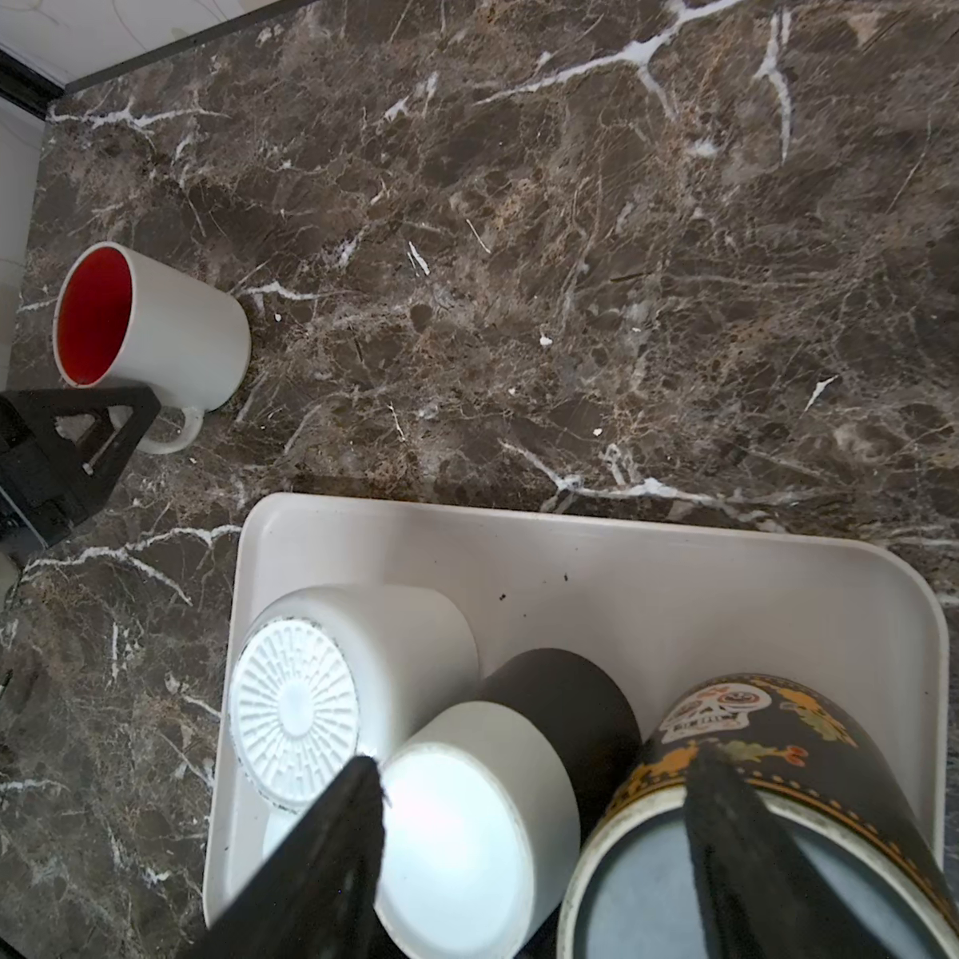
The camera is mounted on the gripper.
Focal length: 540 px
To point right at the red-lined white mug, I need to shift 22.4 cm to the left and 1.8 cm up.
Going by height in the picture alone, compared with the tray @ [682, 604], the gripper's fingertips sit lower.
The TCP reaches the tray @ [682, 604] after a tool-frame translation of 7.0 cm to the right, 7.4 cm down and 13.4 cm forward.
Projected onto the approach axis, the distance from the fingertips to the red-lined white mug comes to 25.9 cm.
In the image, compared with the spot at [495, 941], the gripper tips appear higher.
